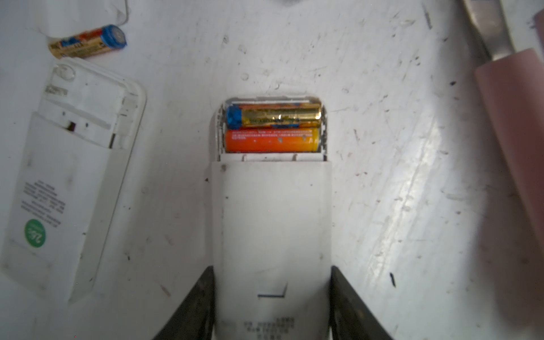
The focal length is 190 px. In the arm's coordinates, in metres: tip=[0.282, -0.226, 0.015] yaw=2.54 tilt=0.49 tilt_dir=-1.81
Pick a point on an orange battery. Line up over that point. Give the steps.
Orange battery: pixel (255, 140)
Where the gripper would land: (269, 276)
Offset right in the picture ≈ -0.004 m
Offset up in the picture ≈ 0.062 m
Picture right, in the arm's axes = (cos(yaw), sin(yaw)) = (cos(2.54), sin(2.54)) = (-0.824, 0.566)
Picture up, in the arm's axes = (-sin(yaw), cos(yaw)) = (-0.566, -0.824)
Move = offset right · picture right + offset up · picture up = -0.004 · (-0.824, 0.566) + 0.062 · (-0.566, -0.824) = (-0.032, -0.053) m
Target = tip + move = (0.282, -0.226) + (-0.032, -0.053) = (0.250, -0.279) m
Distance to move = √((-0.032)² + (-0.053)²) = 0.062 m
Lined up before the move (within 0.02 m)? 0.062 ≥ 0.02, so no
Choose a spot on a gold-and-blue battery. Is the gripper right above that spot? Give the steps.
Gold-and-blue battery: pixel (104, 39)
Where the gripper would land: (269, 276)
Offset right in the picture ≈ -0.089 m
Offset up in the picture ≈ 0.115 m
Picture right, in the arm's axes = (cos(yaw), sin(yaw)) = (cos(2.54), sin(2.54)) = (-0.824, 0.566)
Picture up, in the arm's axes = (-sin(yaw), cos(yaw)) = (-0.566, -0.824)
Move = offset right · picture right + offset up · picture up = -0.089 · (-0.824, 0.566) + 0.115 · (-0.566, -0.824) = (0.008, -0.145) m
Target = tip + move = (0.282, -0.226) + (0.008, -0.145) = (0.290, -0.371) m
Distance to move = √(0.008² + (-0.145)²) = 0.145 m
Lined up (within 0.02 m)? 0.145 ≥ 0.02, so no
